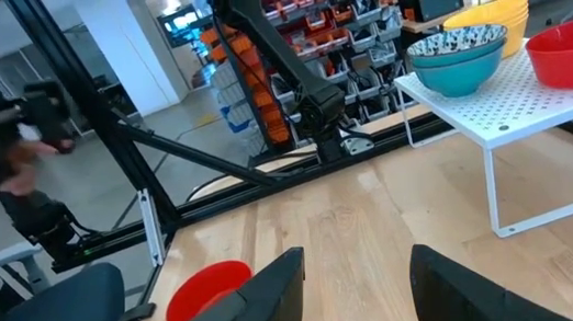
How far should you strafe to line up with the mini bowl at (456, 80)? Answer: 15.6 centimetres right
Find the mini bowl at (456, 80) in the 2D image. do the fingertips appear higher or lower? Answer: lower
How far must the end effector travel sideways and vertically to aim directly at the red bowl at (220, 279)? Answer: 15.3 centimetres left, 22.6 centimetres down
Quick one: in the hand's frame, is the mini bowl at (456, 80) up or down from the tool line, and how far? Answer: 4.0 centimetres up
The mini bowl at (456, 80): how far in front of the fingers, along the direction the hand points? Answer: 36.4 centimetres
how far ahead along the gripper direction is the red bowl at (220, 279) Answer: 33.3 centimetres
